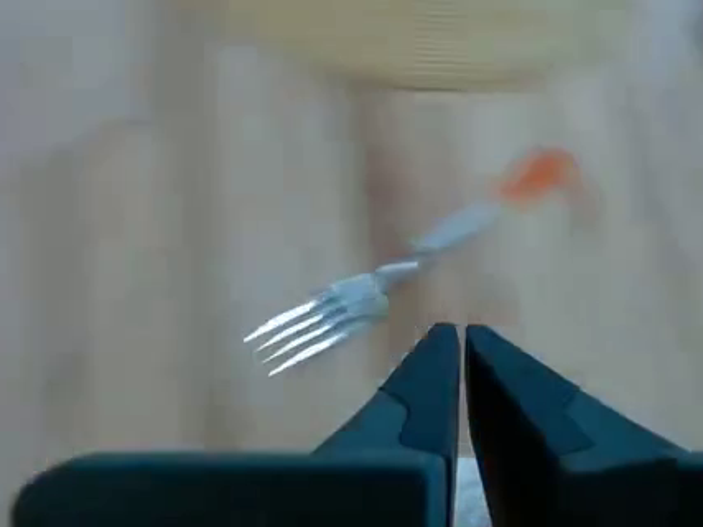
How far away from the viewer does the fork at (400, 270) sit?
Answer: 28.2 cm
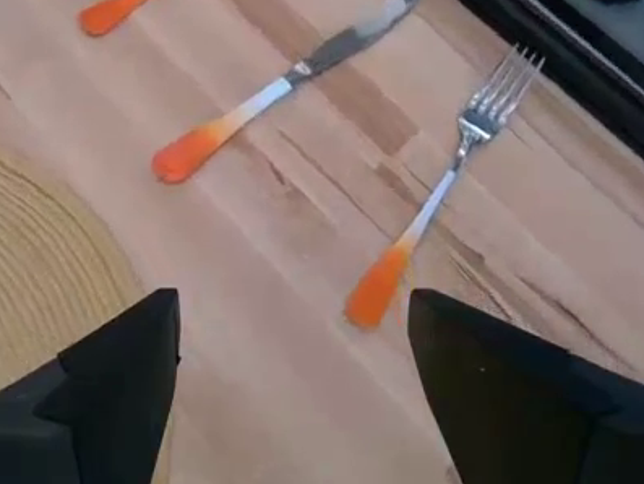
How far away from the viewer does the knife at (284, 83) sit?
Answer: 33.5 cm
